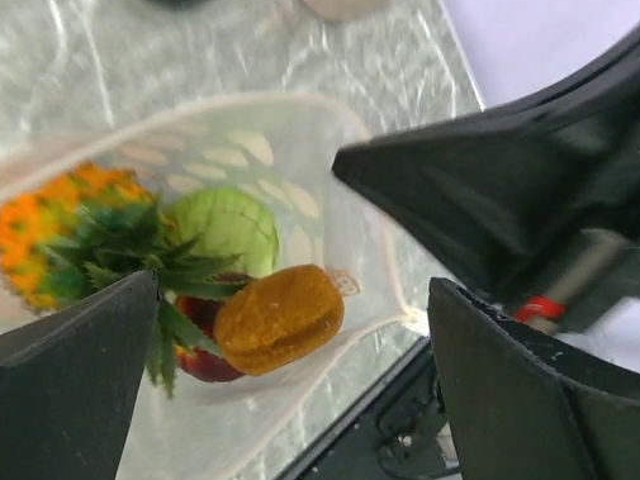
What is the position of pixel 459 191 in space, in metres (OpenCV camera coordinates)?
(0.049, -0.017, 0.174)

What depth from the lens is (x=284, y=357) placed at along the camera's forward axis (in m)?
0.25

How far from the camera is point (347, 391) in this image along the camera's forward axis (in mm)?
497

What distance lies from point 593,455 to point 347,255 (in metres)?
0.43

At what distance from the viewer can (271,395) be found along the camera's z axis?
45.1 centimetres

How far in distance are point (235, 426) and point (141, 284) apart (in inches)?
13.11

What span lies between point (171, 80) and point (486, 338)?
1.220 feet

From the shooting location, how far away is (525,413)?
0.08m

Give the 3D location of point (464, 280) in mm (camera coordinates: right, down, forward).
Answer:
(53, 15, 182)

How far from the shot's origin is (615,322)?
0.72 meters

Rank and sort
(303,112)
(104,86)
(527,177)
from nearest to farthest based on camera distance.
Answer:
(527,177), (104,86), (303,112)

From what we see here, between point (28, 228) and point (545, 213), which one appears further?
point (28, 228)

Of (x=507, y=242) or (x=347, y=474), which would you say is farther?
(x=347, y=474)

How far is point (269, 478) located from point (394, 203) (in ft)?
1.16

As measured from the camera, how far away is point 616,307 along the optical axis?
14.7cm

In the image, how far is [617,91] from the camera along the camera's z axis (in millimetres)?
132

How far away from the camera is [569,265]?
0.499 feet

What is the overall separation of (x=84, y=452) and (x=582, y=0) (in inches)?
23.49

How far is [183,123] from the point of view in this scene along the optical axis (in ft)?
1.34

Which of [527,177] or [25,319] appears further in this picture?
[25,319]

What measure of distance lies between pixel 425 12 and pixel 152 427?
50.8 cm

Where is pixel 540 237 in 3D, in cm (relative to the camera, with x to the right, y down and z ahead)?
(7.3, -0.1, 16.4)

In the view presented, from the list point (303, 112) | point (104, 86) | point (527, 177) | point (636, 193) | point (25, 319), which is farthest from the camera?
point (303, 112)
